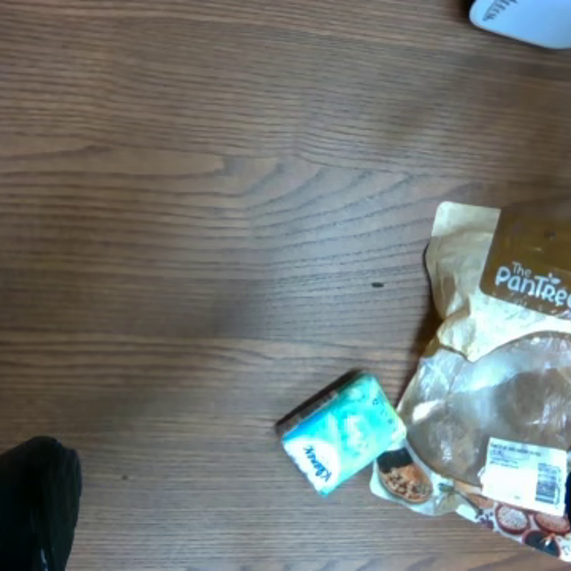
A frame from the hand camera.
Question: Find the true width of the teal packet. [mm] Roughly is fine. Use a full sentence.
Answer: Edge to edge, the teal packet spans 74 mm.

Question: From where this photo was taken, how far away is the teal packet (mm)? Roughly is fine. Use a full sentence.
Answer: Looking through the camera, the teal packet is about 342 mm away.

